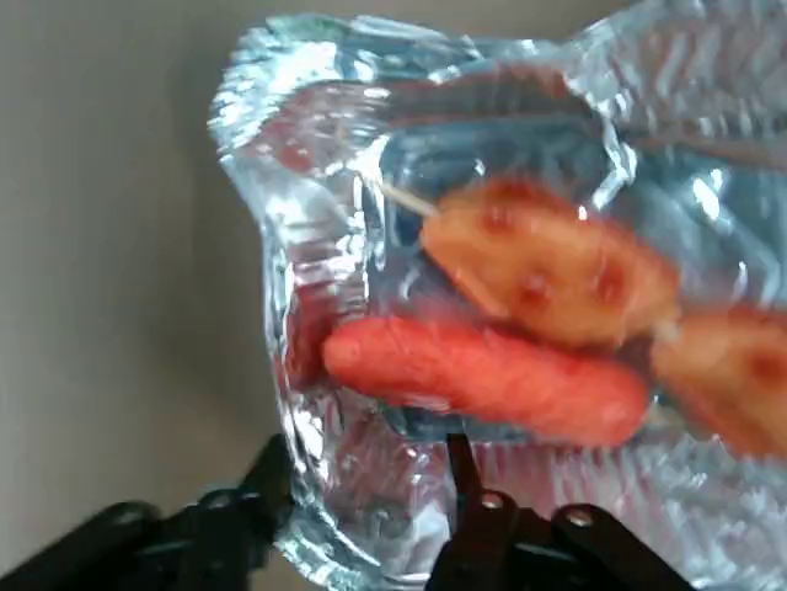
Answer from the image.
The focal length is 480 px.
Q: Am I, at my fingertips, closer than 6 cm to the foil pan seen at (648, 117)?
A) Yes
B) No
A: B) No
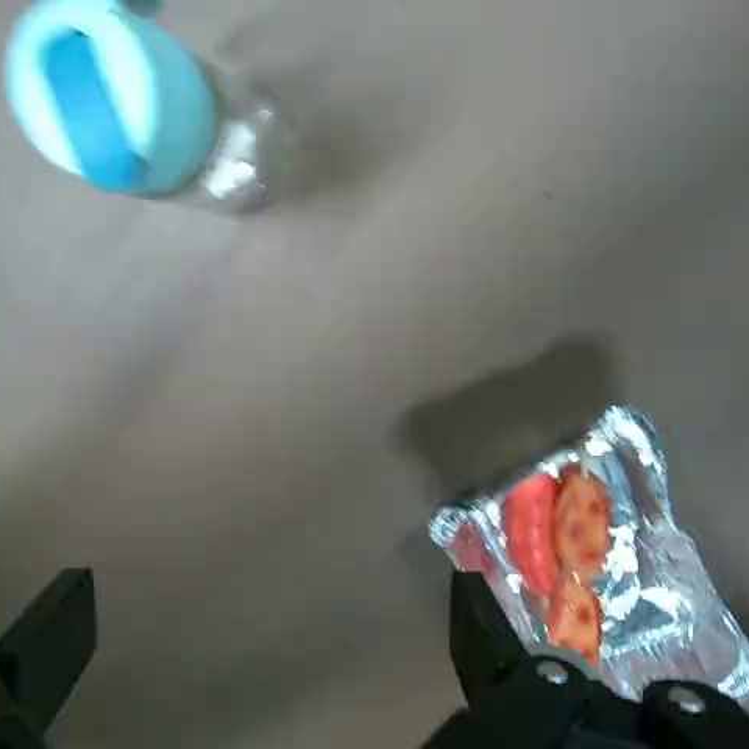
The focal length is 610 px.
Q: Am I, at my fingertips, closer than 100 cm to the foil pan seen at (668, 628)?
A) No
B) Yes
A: B) Yes
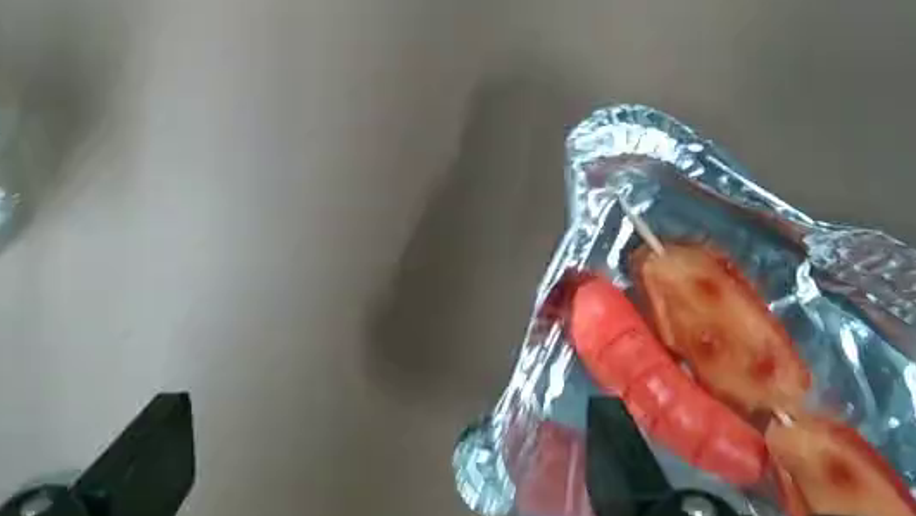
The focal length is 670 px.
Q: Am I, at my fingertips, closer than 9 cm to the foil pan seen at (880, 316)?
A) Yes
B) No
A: B) No
